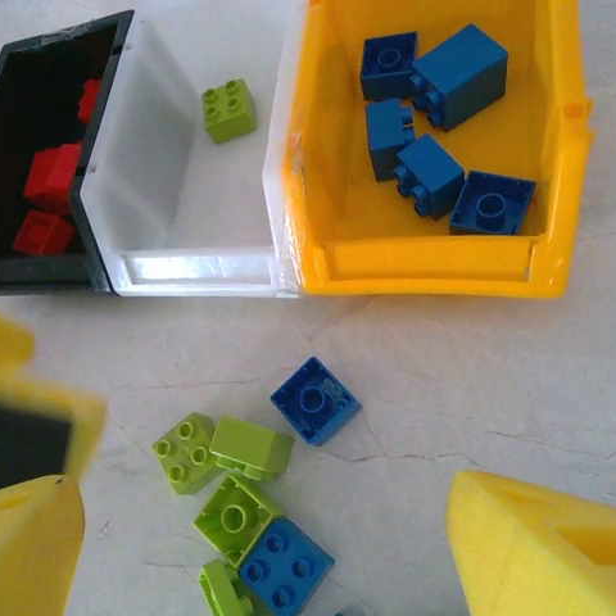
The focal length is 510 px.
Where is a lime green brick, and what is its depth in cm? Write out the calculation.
Location: (230, 118)
Opposite edges: (219, 87), (237, 137)
Apparent size = √((237 - 219)² + (137 - 87)²) = 53 px
Real size ≈ 3.6 cm
Depth = focal length × real size / apparent size = 510 × 3.6 / 53 = 34.6 cm
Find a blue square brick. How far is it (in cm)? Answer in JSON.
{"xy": [493, 204], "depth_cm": 25.0}
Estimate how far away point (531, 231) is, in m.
0.236
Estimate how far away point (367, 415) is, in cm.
26.0
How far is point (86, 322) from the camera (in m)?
0.354
